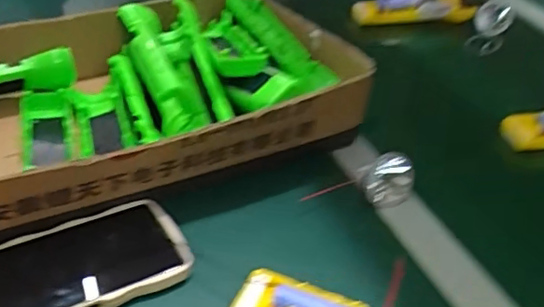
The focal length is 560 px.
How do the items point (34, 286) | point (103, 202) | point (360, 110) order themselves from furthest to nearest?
point (360, 110), point (103, 202), point (34, 286)

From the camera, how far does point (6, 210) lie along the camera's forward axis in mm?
370

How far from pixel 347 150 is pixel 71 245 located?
275 millimetres

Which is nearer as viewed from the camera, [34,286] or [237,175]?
[34,286]

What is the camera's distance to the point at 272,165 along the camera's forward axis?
496 mm

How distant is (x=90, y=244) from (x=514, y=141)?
43.1 centimetres

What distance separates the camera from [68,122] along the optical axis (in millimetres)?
503

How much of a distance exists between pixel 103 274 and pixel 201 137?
123mm

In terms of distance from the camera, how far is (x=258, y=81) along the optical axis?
482 mm

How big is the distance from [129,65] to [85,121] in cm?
7.0

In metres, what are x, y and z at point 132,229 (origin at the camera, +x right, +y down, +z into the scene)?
(-0.107, 0.058, 0.423)

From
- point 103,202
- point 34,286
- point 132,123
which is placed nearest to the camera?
point 34,286

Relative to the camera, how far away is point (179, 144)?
1.358 feet

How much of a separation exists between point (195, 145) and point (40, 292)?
0.152 meters

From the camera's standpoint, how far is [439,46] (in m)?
0.840

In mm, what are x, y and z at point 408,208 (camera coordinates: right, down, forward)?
(113, 47, 487)

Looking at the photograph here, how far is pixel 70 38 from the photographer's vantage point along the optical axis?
579 millimetres

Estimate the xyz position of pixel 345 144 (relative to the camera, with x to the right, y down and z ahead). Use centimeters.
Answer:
(6.8, -0.8, 54.3)

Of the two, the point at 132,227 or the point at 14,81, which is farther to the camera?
the point at 14,81

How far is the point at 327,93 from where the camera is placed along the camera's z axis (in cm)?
47.4

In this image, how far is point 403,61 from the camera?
892 mm

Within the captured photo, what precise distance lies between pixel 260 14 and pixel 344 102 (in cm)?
17.2
